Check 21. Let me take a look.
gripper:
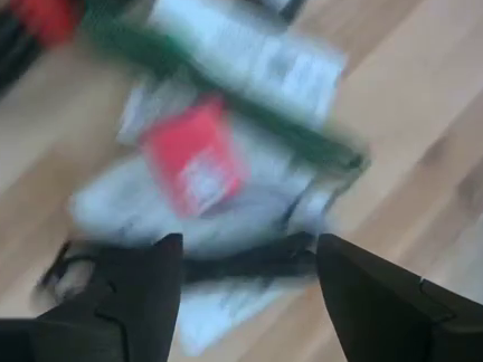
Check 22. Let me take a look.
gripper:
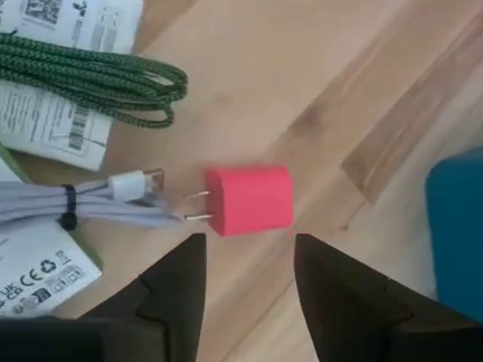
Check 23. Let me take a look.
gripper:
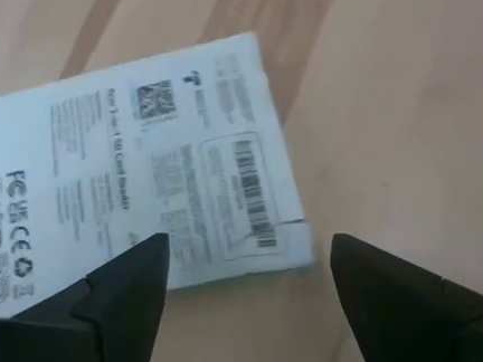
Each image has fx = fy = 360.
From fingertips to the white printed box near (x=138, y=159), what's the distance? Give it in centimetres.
~4.8 cm
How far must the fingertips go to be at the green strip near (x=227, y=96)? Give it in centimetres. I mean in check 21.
~10.1 cm
